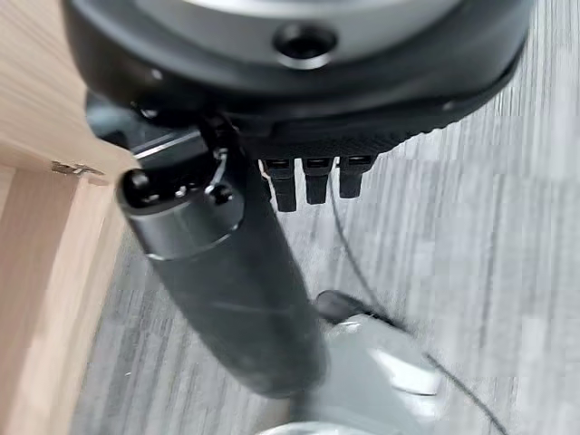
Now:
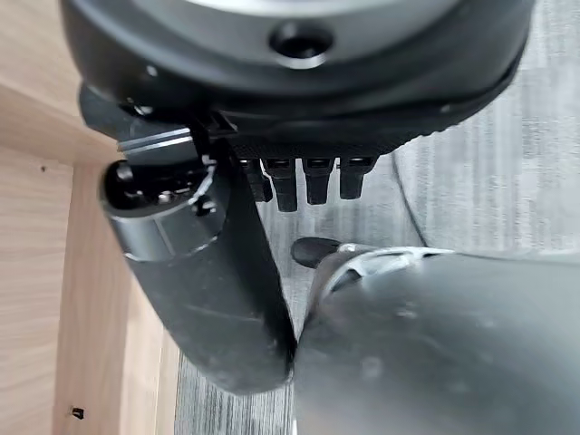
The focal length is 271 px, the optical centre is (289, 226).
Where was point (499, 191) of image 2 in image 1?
[402, 265]
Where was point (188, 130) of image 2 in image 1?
moved
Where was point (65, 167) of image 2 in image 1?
[7, 169]
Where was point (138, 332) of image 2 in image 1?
[40, 349]
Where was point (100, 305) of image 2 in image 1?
[10, 315]
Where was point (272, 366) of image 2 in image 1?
on the gripper
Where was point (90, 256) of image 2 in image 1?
[11, 265]
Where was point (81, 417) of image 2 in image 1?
out of view
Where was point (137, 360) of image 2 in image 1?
[34, 376]
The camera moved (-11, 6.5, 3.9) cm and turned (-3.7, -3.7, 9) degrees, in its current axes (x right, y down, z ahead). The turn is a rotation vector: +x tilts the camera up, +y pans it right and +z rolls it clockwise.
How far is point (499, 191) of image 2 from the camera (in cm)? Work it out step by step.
Match in image 1: (402, 265)
Lens distortion: small
Without the rotation = (402, 265) rotated by (3.7, 3.7, -9) degrees = (426, 228)
Parallax in x = 426 - 499 = -73 px
Pixels from centre = 426 - 289 = 137 px
Depth = (focal length * move right - pixels from centre * move ahead) / parallax = (271 * (-11) - 137 * 3.9) / (-73) = (-2981 - 534.3) / (-73) = -3515.3 / (-73) = 48.2 cm
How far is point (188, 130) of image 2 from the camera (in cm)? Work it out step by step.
Match in image 1: it moved, so can't triangulate
Estimated depth ~ 5.5 cm
